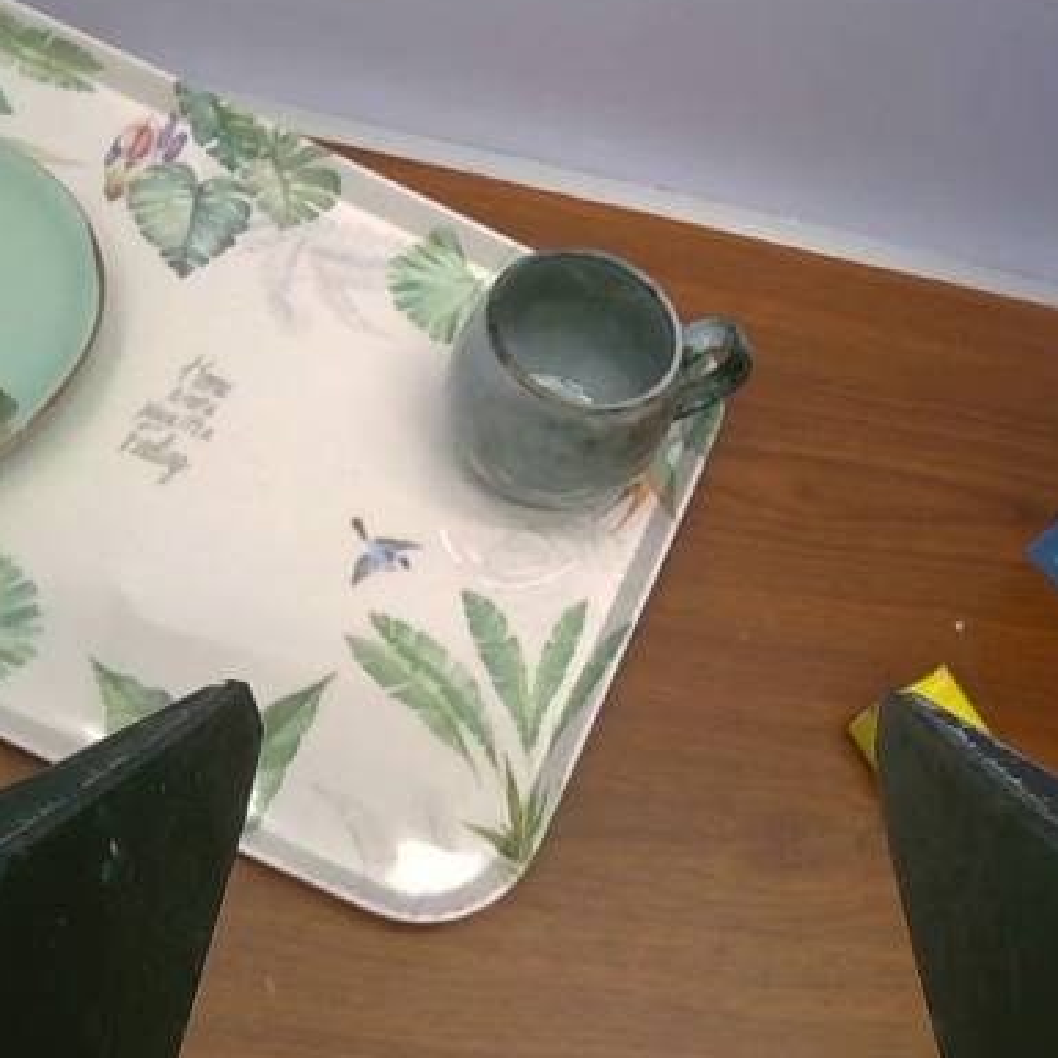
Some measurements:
Which edge of the photo, right or left, is the tray @ (240,501) nearer to?
Answer: Left.
Which half of the picture would contain the part of the tray @ (240,501), right or left, after a flip that keeps the left and right edges where they are?
Answer: Left.
